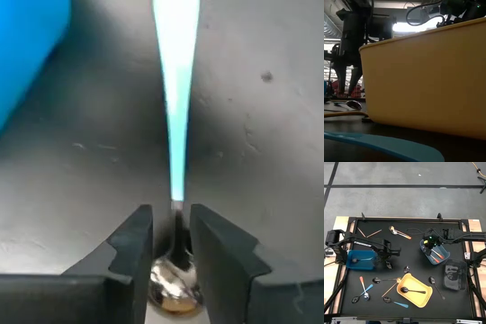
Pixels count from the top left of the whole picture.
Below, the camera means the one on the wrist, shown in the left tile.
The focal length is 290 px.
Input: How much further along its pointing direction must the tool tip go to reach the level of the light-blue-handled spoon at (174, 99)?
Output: 3.9 centimeters
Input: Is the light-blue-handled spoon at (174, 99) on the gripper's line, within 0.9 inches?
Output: no
